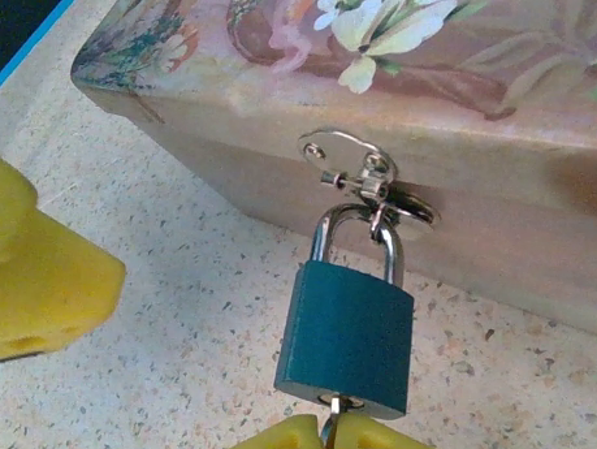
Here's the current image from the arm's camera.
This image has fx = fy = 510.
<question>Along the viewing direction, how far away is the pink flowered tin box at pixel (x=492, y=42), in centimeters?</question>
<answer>The pink flowered tin box at pixel (x=492, y=42) is at a depth of 8.0 cm.</answer>
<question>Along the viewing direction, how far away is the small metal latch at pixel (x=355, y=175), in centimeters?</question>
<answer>The small metal latch at pixel (x=355, y=175) is at a depth of 10.3 cm.</answer>
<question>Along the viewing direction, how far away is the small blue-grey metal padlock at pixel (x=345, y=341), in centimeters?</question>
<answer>The small blue-grey metal padlock at pixel (x=345, y=341) is at a depth of 9.0 cm.</answer>
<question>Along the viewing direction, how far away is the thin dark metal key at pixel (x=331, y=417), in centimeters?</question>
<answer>The thin dark metal key at pixel (x=331, y=417) is at a depth of 8.7 cm.</answer>
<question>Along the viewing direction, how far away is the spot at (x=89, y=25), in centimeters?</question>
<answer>The spot at (x=89, y=25) is at a depth of 47.5 cm.</answer>
